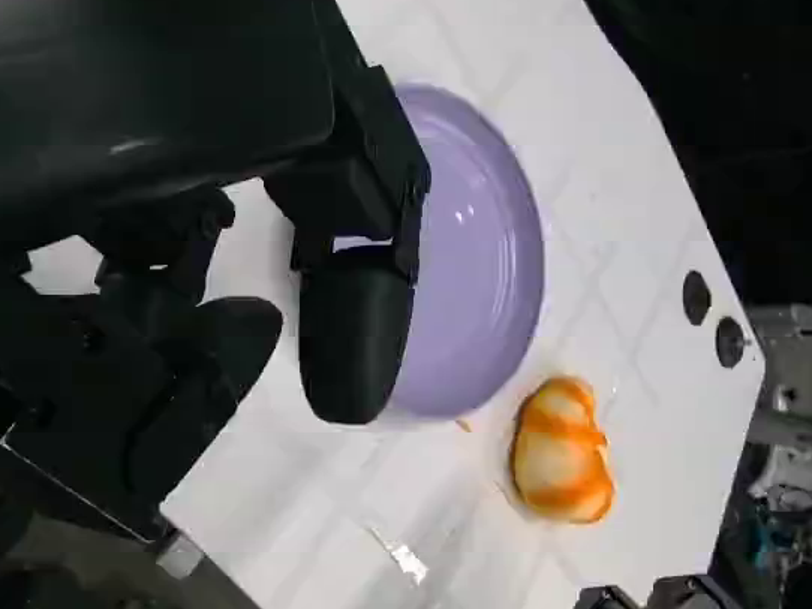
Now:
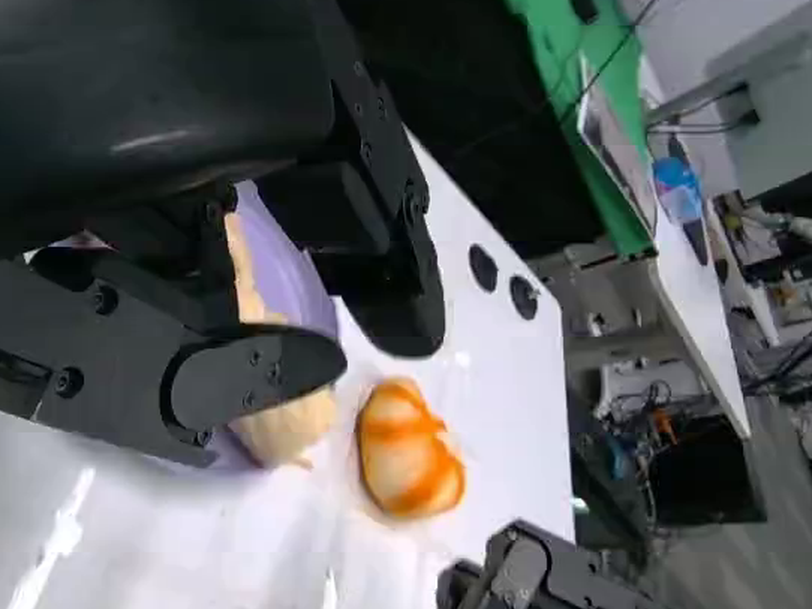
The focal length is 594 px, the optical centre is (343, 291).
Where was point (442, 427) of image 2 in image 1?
[604, 441]
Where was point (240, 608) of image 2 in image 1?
[369, 528]
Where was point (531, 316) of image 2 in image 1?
[730, 364]
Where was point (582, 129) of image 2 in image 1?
out of view
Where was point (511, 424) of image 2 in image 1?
[671, 466]
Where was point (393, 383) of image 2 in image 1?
[571, 382]
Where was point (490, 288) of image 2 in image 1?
[697, 321]
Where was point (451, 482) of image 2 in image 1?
[598, 498]
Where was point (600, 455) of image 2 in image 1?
[743, 536]
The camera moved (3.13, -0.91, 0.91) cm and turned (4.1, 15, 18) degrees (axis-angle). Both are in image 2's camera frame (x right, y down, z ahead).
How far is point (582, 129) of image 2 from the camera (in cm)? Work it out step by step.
Match in image 1: out of view, so can't triangulate
Depth by eye: about 88.2 cm
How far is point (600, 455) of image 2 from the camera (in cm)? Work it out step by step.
Match in image 1: (743, 536)
Lens distortion: small
With the camera's turn undone = (743, 536) rotated by (-4.1, -15, -18) degrees = (608, 450)
Shift in x = 608 - 600 = 8 px, too small to triangulate
Depth by eye: about 127.7 cm
